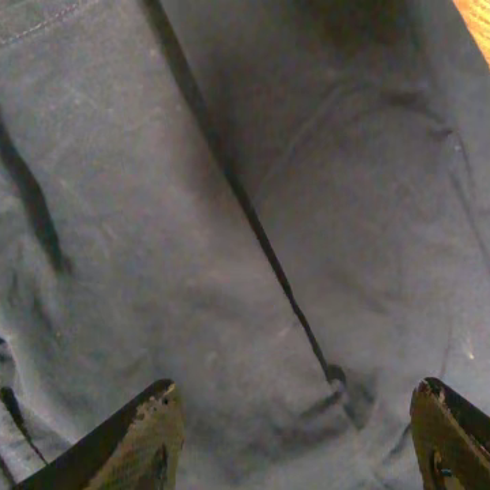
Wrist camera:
the wrinkled cloth at <270, 204> lateral offset from jaws:
left: 13 millimeters
the wrinkled cloth at <270, 204> depth from viewpoint:
205 millimeters
